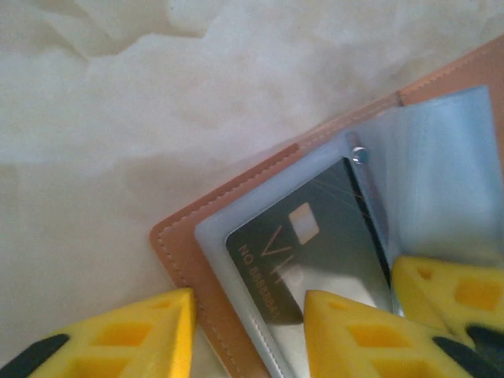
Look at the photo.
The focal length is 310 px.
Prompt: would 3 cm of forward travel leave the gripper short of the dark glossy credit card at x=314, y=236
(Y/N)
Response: N

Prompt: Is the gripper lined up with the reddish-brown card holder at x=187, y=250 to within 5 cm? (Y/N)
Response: Y

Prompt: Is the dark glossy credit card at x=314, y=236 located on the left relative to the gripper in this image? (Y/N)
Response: N

